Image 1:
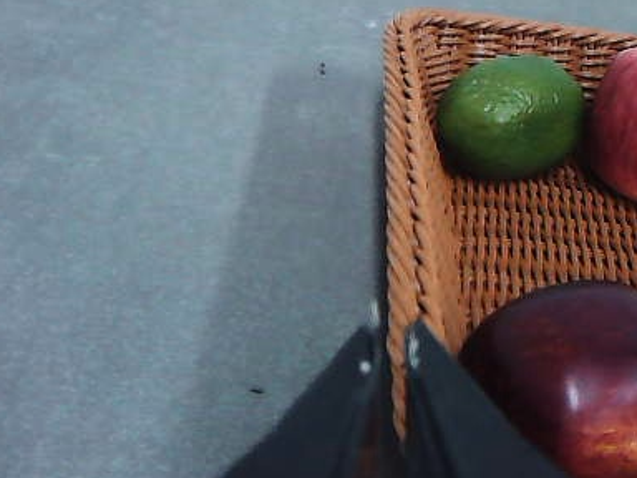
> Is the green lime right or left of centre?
right
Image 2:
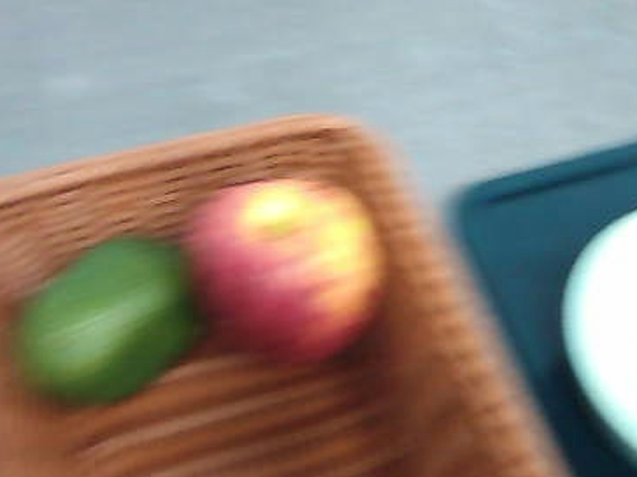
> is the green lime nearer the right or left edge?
left
